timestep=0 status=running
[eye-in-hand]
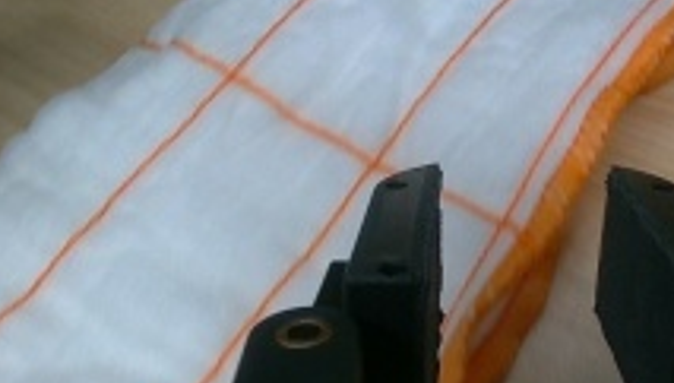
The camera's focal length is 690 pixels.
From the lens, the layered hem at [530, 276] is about 0.14 m away.
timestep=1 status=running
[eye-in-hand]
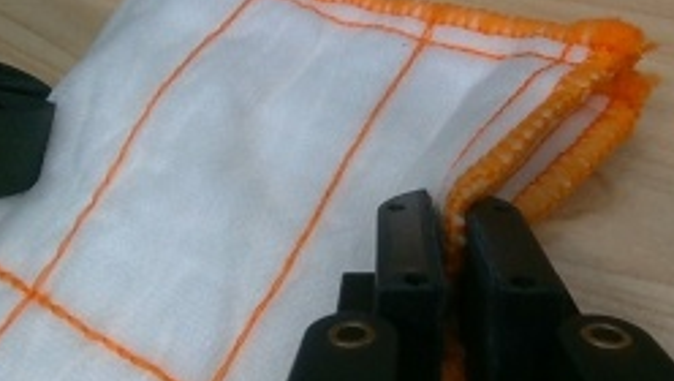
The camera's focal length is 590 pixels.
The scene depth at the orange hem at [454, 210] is 0.09 m.
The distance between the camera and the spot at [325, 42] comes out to 0.14 m.
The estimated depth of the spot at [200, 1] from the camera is 0.15 m.
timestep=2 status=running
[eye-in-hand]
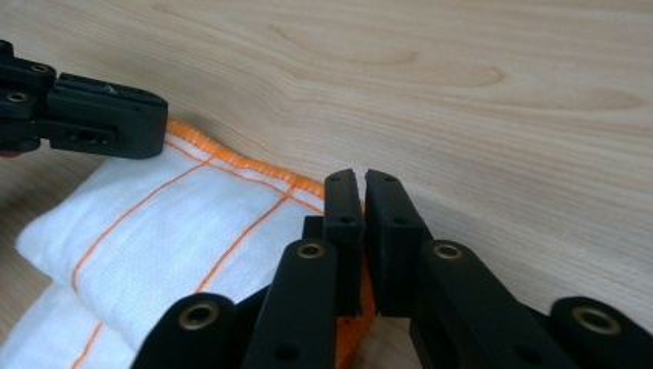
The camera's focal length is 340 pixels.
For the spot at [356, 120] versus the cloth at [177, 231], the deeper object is the spot at [356, 120].
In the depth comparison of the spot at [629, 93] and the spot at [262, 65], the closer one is the spot at [629, 93].
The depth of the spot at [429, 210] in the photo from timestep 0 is 0.09 m.
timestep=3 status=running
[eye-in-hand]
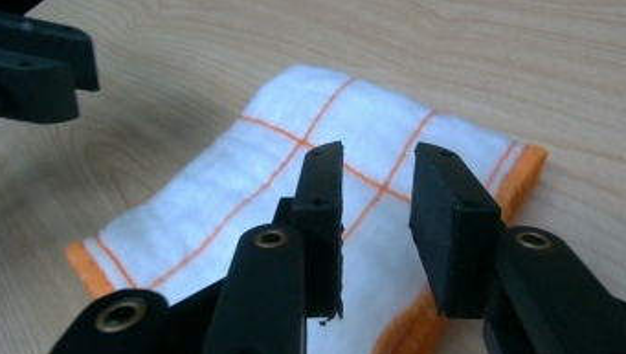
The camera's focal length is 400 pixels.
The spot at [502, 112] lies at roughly 0.17 m from the camera.
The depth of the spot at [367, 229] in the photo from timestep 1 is 0.10 m.
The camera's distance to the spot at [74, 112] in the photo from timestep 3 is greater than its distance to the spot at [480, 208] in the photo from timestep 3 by 0.08 m.
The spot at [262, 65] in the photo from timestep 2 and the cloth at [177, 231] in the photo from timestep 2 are 0.11 m apart.
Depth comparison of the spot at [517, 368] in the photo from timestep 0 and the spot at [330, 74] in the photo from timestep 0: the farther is the spot at [330, 74] in the photo from timestep 0.
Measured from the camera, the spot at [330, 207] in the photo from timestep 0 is 0.15 m away.
